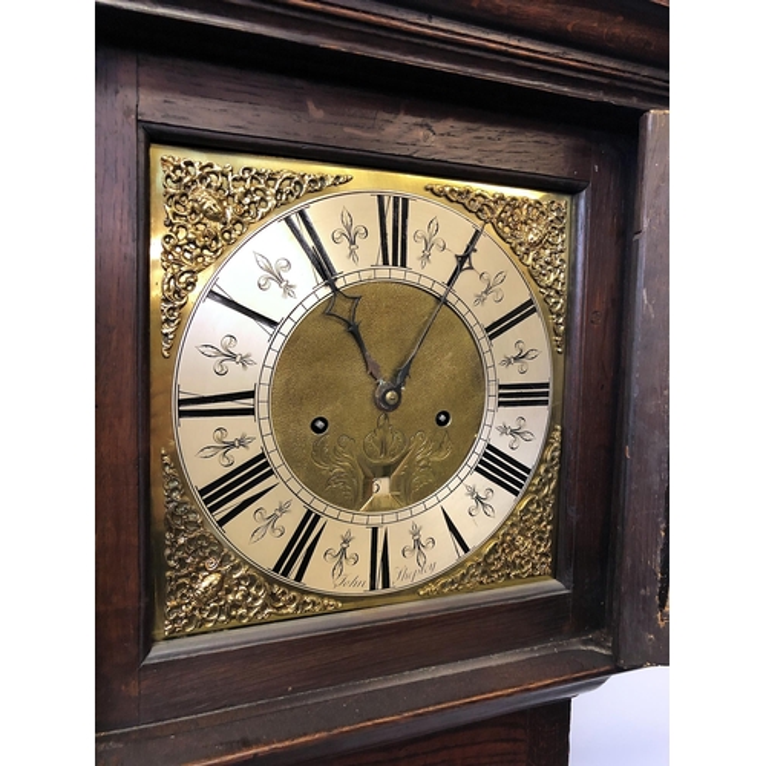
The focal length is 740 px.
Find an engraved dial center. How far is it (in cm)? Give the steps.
Pixel: (353, 412)
Opposite edges: (319, 495), (435, 296)
Apparent span = sqrt((435 - 319)^2 + (495 - 296)^2) = 230 px
True span ≈ 14.9 cm
Depth = focal length * true span / apparent span = 740 * 14.9 / 230 = 47.9 cm
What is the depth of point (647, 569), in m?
0.50
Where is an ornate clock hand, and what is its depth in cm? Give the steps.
Pixel: (394, 388)
Opposite edges: (382, 408), (483, 227)
Apparent span = sqrt((483 - 382)^2 + (408 - 227)^2) = 207 px
True span ≈ 13.3 cm
Depth = focal length * true span / apparent span = 740 * 13.3 / 207 = 47.5 cm
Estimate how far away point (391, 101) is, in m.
0.47
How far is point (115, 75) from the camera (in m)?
0.41
